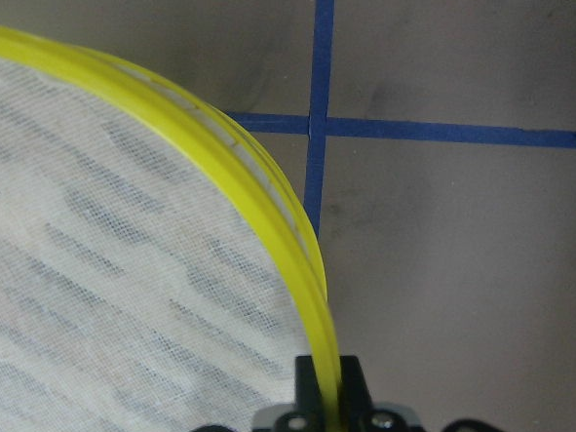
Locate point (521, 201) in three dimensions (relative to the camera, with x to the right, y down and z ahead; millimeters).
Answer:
(140, -9, 266)

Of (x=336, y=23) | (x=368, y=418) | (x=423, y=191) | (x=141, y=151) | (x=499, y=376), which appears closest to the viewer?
(x=368, y=418)

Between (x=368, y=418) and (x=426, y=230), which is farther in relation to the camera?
(x=426, y=230)

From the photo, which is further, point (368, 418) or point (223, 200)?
point (223, 200)

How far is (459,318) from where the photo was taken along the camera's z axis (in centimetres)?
28.2

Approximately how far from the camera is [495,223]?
0.881ft

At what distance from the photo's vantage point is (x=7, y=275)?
0.157 m

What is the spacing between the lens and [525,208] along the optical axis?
26.7 cm

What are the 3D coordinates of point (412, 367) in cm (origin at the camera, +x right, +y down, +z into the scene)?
(8.0, 9.7, 28.8)

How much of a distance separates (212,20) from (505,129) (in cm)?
17.3

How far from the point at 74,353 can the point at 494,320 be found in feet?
0.790

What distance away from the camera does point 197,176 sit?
0.146 meters

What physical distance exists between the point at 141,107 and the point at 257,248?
0.061m

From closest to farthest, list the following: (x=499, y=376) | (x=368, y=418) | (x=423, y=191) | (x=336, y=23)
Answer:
1. (x=368, y=418)
2. (x=336, y=23)
3. (x=423, y=191)
4. (x=499, y=376)

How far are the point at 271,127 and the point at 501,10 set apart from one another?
13.9 centimetres

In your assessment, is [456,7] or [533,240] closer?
[456,7]

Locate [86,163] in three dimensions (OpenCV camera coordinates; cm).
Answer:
(-6.5, -1.7, 14.6)

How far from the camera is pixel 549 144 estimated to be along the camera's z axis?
25.9 cm

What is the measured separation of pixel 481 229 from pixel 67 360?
227mm

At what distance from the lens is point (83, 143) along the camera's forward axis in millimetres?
144

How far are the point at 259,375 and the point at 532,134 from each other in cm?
20.6

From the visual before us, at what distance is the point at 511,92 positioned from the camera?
0.822ft

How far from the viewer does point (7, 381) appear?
0.167 m
